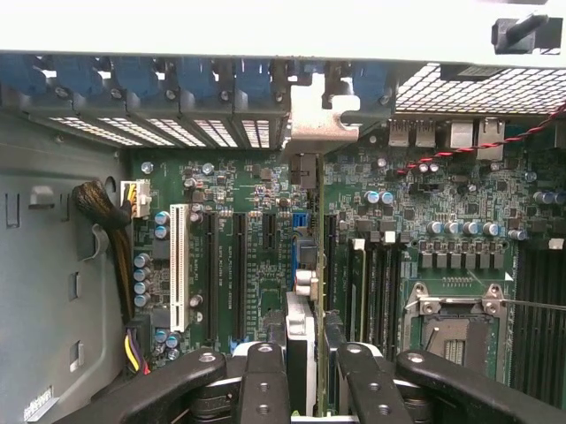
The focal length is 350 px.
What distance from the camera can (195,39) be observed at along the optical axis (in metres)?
0.091

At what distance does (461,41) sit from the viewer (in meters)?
0.093

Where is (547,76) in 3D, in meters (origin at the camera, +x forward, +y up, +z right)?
(0.144, 0.058, 0.111)

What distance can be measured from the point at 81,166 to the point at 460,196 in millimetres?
244

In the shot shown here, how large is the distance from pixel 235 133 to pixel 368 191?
110 millimetres

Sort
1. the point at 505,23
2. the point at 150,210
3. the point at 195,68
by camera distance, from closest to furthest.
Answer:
1. the point at 505,23
2. the point at 195,68
3. the point at 150,210

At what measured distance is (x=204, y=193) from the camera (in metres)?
0.241

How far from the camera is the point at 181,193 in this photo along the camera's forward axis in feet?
0.789

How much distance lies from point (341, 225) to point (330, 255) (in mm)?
22

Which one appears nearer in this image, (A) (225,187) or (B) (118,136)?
(B) (118,136)

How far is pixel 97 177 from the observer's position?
0.676 ft

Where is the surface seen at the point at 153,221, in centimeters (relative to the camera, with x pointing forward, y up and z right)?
(24.1, -0.3, -8.9)

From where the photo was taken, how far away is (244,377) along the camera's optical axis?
0.291 feet

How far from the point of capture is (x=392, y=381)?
0.087 metres

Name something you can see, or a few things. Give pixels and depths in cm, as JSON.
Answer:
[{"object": "motherboard", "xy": [256, 204], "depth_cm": 24.3}, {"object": "gpu", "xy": [305, 287], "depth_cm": 14.2}, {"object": "blue retaining clips", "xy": [203, 79], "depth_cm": 12.0}, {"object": "silvery bracket", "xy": [320, 119], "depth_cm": 11.8}, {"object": "CPU socket", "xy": [456, 327], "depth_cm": 24.9}]

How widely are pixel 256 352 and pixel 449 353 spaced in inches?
7.99

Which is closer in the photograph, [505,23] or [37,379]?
[505,23]

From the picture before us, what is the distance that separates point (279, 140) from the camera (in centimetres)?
20.5
